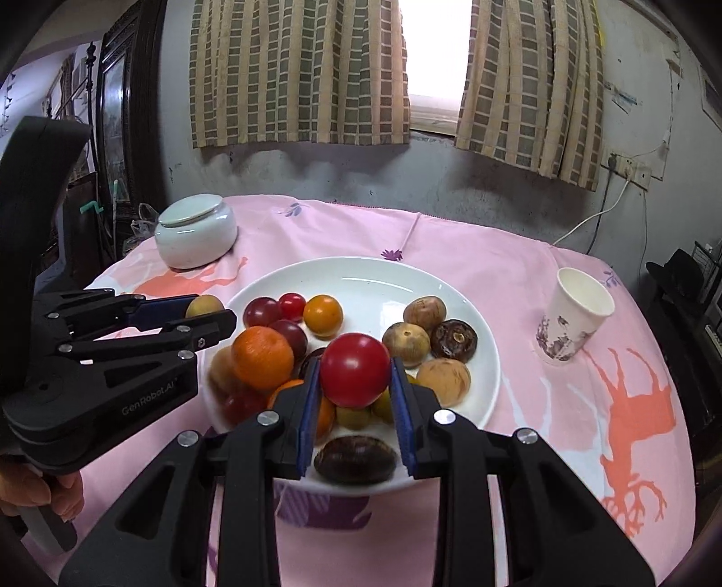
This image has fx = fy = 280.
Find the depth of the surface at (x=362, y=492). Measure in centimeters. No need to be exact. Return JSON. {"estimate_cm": 13}
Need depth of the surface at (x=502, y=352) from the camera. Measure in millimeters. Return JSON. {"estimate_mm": 248}
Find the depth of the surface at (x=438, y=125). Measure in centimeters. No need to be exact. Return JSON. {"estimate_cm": 74}
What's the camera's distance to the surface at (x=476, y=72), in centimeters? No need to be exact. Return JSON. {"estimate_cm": 52}
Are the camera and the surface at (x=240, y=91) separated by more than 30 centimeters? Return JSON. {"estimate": true}
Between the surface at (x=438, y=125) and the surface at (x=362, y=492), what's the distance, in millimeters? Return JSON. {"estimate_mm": 935}
